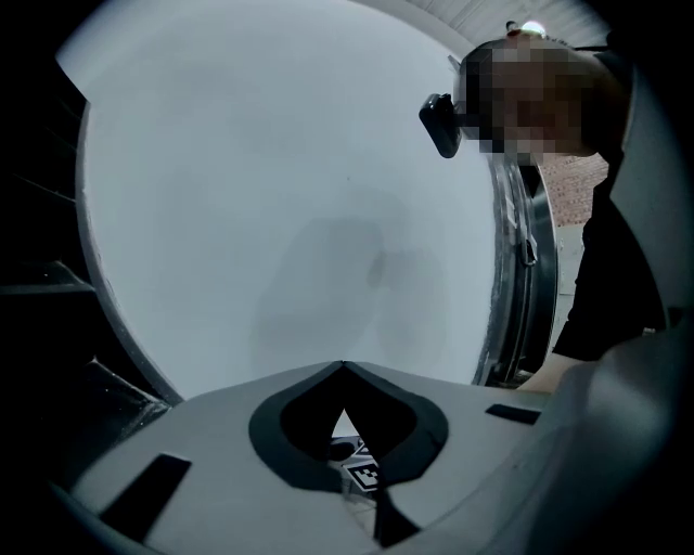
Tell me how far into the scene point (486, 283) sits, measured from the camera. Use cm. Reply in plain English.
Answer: The camera sees point (486, 283) at a depth of 46.5 cm.
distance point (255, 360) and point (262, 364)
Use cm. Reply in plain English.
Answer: As the crow flies, point (255, 360) to point (262, 364) is 1.6 cm.
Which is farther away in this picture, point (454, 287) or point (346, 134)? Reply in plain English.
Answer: Checking point (454, 287) against point (346, 134), the farther from the camera turns out to be point (454, 287).
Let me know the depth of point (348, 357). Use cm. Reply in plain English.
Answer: Point (348, 357) has a depth from the camera of 29.9 cm.
